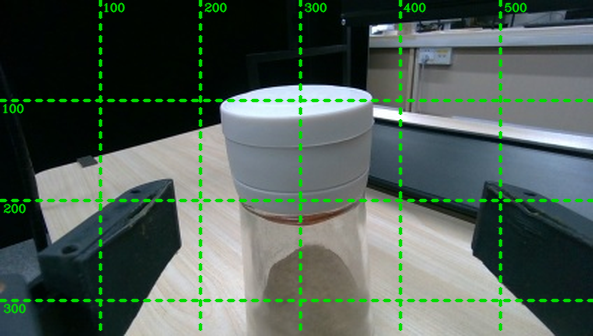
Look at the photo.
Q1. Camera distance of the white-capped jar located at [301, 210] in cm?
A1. About 10.3cm.

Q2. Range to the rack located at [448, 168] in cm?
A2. About 35.7cm.

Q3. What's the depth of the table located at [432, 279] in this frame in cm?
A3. About 21.2cm.

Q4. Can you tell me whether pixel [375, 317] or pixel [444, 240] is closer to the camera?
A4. Pixel [375, 317].

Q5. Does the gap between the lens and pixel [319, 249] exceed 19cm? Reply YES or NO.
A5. NO.

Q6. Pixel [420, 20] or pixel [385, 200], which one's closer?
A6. Pixel [385, 200].

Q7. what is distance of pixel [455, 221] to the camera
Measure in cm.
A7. About 27.1cm.

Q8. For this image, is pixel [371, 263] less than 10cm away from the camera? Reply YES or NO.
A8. NO.

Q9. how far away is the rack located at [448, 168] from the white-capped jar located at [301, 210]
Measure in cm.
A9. About 31.1cm.

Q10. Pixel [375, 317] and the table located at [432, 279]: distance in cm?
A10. About 5.5cm.

